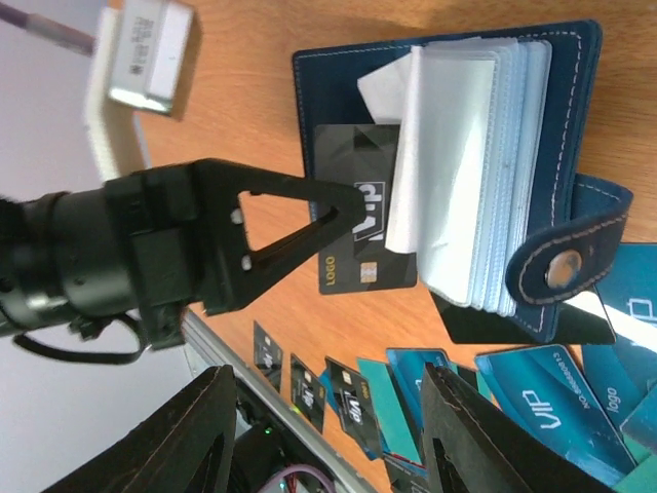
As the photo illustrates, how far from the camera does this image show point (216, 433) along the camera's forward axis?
0.084m

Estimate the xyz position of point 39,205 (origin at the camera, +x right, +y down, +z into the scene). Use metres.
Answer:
(-0.116, -0.015, 0.162)

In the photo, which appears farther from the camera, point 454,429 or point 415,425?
point 415,425

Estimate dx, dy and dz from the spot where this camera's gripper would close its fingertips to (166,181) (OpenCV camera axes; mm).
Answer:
(-56, -56, 46)

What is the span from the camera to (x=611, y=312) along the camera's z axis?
157 millimetres

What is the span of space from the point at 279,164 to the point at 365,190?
116mm

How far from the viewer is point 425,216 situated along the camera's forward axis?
18.1 centimetres

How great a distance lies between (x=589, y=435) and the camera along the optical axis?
7.16 inches

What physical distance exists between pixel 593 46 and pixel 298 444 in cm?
46.4

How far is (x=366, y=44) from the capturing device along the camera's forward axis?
0.602 ft

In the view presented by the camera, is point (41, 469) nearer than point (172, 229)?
No

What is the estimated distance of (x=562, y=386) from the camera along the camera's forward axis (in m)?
0.185

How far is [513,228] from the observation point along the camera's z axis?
0.484 feet

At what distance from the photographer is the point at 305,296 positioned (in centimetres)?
33.9

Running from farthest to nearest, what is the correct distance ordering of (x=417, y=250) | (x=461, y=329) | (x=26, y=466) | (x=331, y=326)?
(x=26, y=466)
(x=331, y=326)
(x=461, y=329)
(x=417, y=250)

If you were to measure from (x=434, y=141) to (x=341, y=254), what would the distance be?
7.3 centimetres

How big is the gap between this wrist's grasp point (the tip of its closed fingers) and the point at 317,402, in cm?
32.8

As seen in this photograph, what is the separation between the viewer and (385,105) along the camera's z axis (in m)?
0.189

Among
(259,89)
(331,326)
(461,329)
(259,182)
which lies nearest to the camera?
(259,182)

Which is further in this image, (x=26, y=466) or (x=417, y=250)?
(x=26, y=466)

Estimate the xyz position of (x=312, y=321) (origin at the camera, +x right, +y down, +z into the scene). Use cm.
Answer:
(-1.1, 6.7, 34.7)

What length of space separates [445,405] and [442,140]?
111 millimetres

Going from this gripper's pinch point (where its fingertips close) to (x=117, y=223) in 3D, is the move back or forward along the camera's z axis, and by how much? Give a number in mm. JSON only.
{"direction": "forward", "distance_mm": 41}

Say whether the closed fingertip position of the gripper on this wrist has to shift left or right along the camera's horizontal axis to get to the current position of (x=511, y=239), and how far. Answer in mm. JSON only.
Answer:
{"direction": "right", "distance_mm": 68}

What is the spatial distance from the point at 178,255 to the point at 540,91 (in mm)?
134

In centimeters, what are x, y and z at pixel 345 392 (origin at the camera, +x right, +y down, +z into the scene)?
(1.7, 12.9, 34.9)

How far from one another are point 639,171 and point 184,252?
0.159m
